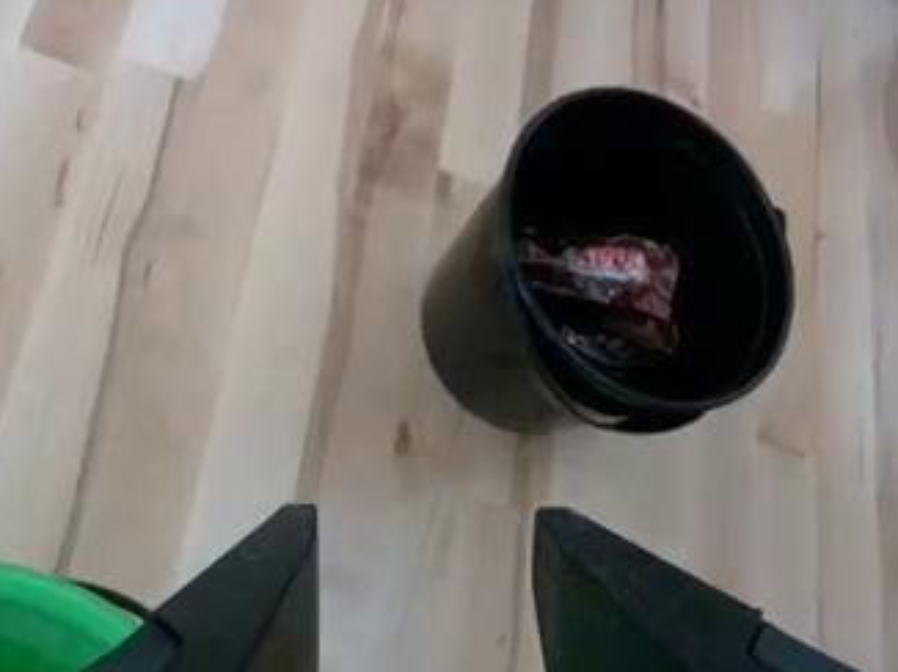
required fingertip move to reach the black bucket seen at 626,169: right by 12.1 cm / up by 0.9 cm / forward by 34.2 cm
